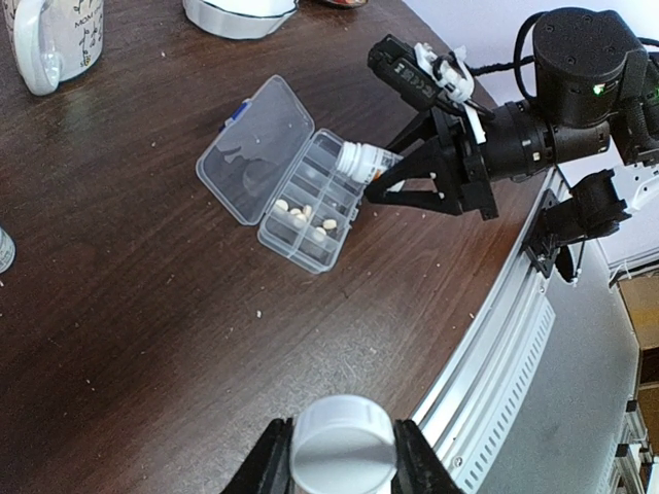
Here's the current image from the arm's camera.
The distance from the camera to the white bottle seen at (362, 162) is 26.9 cm.
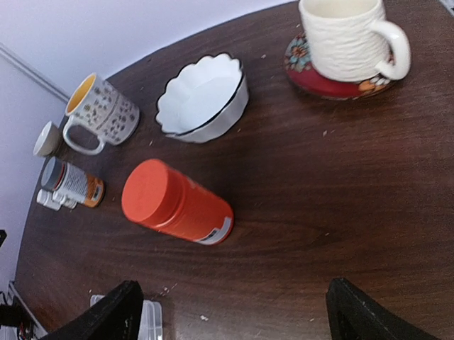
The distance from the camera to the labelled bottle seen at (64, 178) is 31.7 cm.
